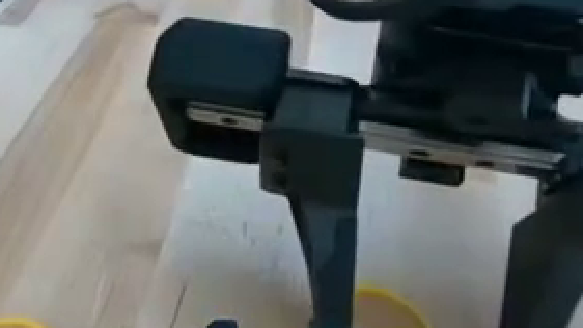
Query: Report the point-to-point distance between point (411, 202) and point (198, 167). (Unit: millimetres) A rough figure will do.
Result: Roughly 90 millimetres.
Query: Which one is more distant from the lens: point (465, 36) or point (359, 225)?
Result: Point (359, 225).
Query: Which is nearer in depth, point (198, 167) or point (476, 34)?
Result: Point (476, 34).
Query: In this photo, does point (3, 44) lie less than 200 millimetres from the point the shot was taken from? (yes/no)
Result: No.
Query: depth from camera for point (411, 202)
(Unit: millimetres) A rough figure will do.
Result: Roughly 289 millimetres.
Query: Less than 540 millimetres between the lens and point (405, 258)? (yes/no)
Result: Yes.
